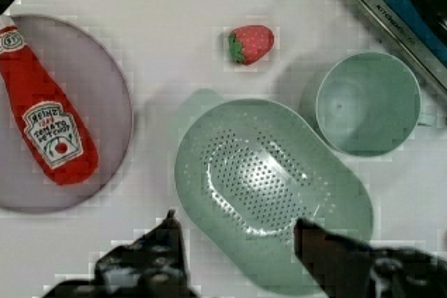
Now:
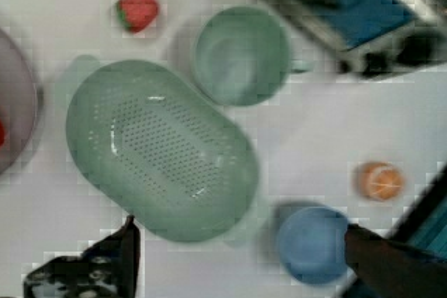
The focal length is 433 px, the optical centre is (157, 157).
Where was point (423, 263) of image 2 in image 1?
on the gripper
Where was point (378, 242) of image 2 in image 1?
on the gripper
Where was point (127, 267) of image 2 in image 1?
on the gripper
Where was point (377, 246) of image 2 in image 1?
on the gripper
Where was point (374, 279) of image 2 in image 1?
on the gripper
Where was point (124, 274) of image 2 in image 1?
on the gripper
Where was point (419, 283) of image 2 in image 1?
on the gripper
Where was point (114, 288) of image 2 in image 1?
on the gripper
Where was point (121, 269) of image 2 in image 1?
on the gripper
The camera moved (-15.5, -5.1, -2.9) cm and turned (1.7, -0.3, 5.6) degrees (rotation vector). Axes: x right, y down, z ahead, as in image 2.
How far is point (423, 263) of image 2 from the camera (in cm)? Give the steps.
Match in image 1: it moves with the camera, so can't triangulate
Estimated depth ≈ 12.5 cm
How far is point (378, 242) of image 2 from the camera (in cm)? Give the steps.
Match in image 1: it moves with the camera, so can't triangulate
Estimated depth ≈ 15.0 cm
